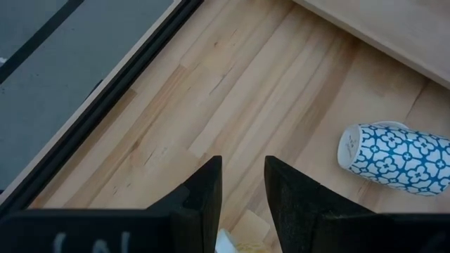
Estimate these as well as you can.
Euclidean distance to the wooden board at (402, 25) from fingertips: 392 millimetres
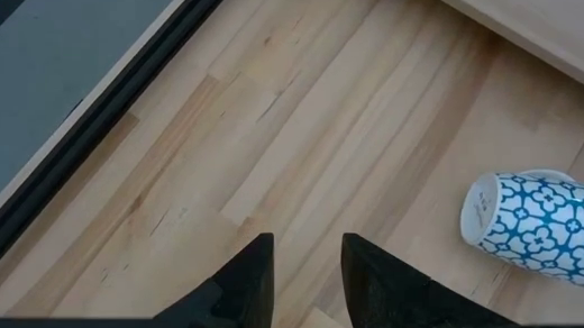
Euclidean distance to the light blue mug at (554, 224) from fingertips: 251 millimetres
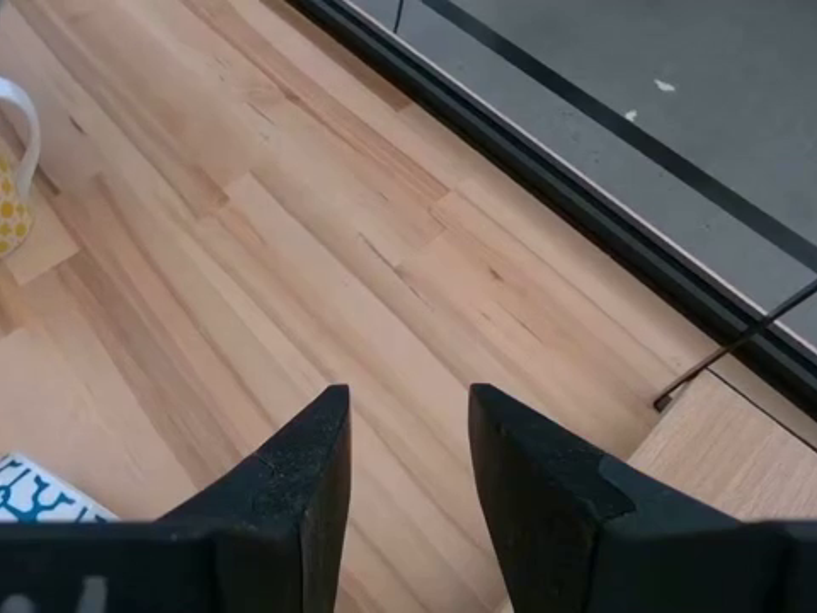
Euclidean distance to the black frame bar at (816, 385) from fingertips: 298 millimetres
